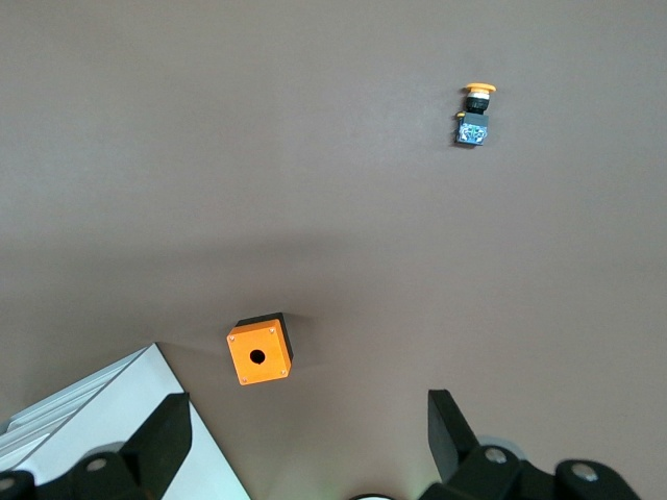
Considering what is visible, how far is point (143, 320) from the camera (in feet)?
2.07

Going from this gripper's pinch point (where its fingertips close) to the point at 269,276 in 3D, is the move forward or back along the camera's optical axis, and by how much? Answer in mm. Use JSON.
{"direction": "forward", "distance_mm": 447}

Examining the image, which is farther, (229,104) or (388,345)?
(388,345)

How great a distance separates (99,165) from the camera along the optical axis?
587mm

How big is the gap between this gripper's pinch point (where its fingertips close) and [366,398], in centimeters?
51.5

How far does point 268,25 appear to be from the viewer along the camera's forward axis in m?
0.54

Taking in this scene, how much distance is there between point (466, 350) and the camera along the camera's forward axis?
2.042 feet

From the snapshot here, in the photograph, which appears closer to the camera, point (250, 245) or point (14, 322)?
point (250, 245)

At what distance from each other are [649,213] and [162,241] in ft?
2.34

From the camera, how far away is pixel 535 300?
0.60 meters

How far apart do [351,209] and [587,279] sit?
36.5cm

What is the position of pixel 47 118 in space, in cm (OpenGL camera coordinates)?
(-41.7, 19.3, -57.7)

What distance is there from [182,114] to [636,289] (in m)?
0.71

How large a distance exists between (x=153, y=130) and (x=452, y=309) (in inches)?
20.16

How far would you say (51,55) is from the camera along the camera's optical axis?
1.836ft

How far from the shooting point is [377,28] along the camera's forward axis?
538mm

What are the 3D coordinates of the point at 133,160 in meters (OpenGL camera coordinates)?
(-0.294, 0.132, -0.585)

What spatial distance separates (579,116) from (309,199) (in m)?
0.39

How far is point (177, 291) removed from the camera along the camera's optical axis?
0.62 meters

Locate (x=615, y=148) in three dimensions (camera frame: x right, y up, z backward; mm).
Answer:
(389, 144, -556)

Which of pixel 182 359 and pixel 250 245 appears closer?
pixel 250 245

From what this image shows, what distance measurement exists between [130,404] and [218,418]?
0.17 m

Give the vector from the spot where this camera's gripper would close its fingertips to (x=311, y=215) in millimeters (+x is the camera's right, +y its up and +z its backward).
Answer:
(-25, 113, -427)

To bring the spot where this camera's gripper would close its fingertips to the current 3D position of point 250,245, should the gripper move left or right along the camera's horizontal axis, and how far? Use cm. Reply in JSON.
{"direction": "left", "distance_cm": 11.6}

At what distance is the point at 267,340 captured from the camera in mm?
564
